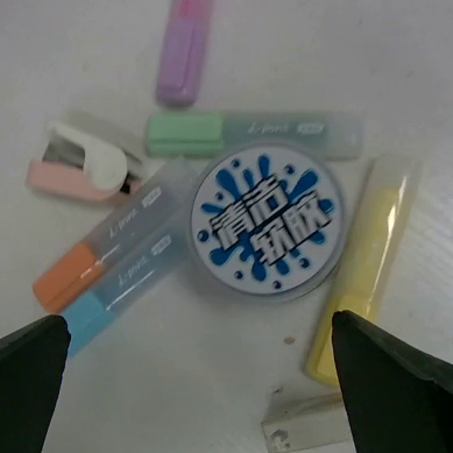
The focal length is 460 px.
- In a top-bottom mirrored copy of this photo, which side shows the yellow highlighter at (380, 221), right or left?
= right
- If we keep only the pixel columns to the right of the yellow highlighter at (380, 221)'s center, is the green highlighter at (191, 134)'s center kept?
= no
